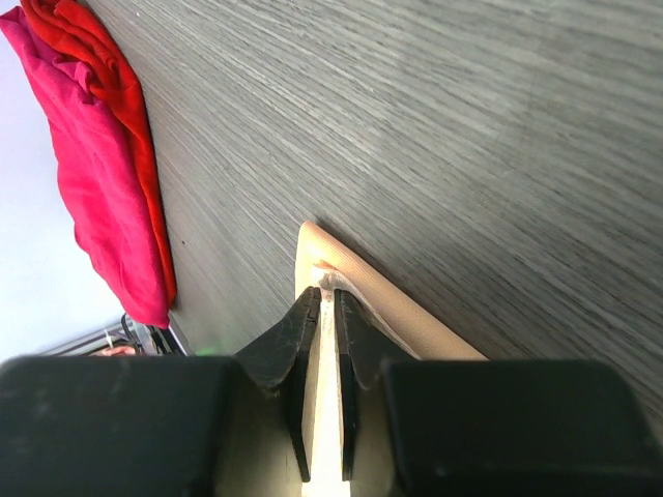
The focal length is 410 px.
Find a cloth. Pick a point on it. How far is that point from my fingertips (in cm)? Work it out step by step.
Where the fingertips would meet: pixel (325, 297), depth ≈ 14.9 cm
Cloth: pixel (118, 217), depth ≈ 34.5 cm
Ahead = object depth - fingertip depth = 34.5 - 14.9 = 19.6 cm
Right of the fingertips ≈ -18.1 cm
Down from the fingertips ≈ -4.4 cm
Total distance = √(ahead² + right² + down²) = √(19.6² + (-18.1)² + (-4.4)²) = 27.0 cm
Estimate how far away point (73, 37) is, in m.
0.292
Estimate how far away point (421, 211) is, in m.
0.110
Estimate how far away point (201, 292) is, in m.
0.321
